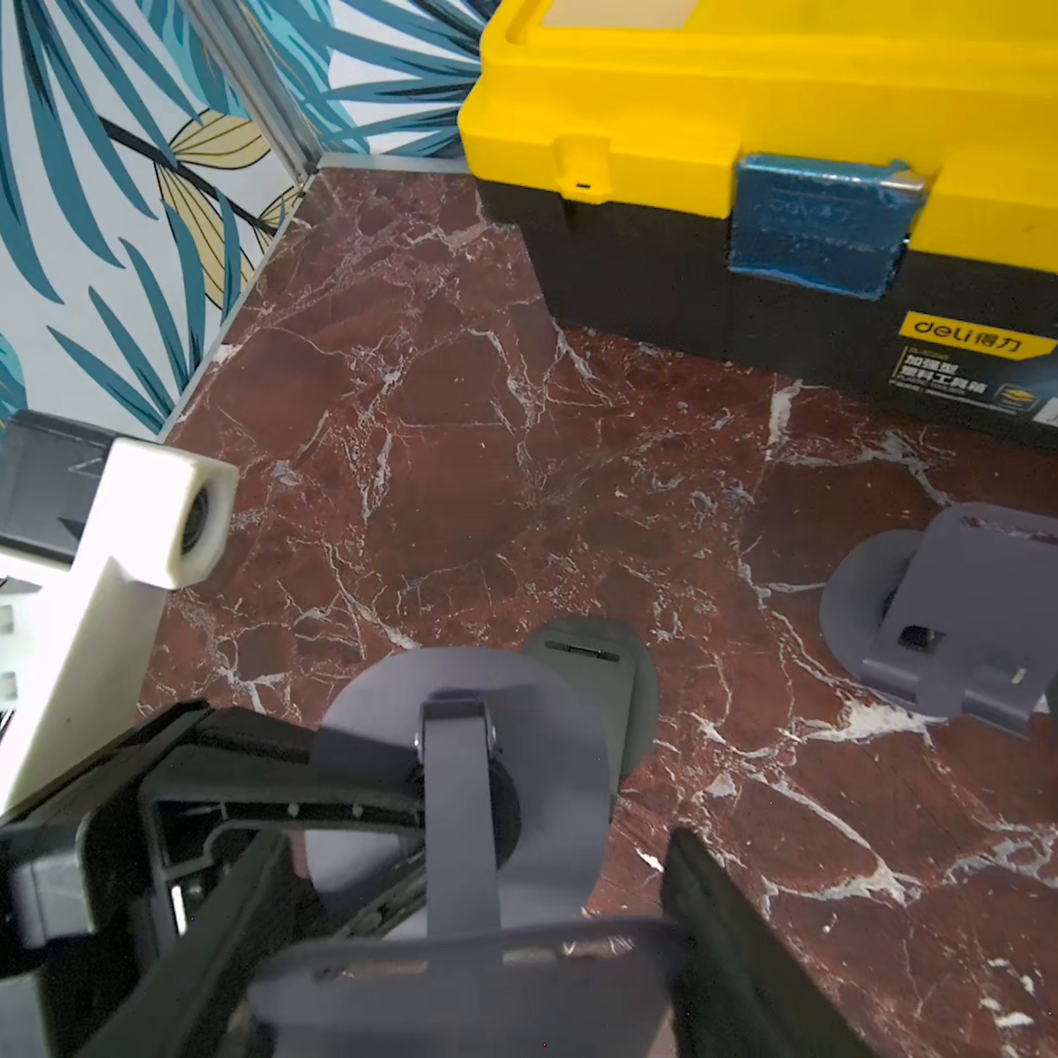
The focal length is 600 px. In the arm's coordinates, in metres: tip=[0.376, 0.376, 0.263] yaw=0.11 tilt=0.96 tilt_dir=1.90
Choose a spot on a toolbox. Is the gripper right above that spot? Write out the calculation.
Toolbox: pixel (983, 211)
Spot straight below the gripper: (559, 853)
Error right in the image ≈ 0.156 m
Error up in the image ≈ 0.184 m
Image right, in the arm's axes = (cos(yaw), sin(yaw)) = (cos(0.11), sin(0.11)) = (0.994, 0.110)
Image up, in the arm's axes = (-sin(yaw), cos(yaw)) = (-0.110, 0.994)
Move = error right × image right + error up × image up = 0.156 × (0.994, 0.110) + 0.184 × (-0.110, 0.994) = (0.135, 0.200) m
Goal = tip + move = (0.376, 0.376) + (0.135, 0.200) = (0.511, 0.576) m
Length of the move = √(0.135² + 0.200²) = 0.241 m
Lined up (within 0.02 m)? 0.241 ≥ 0.02, so no
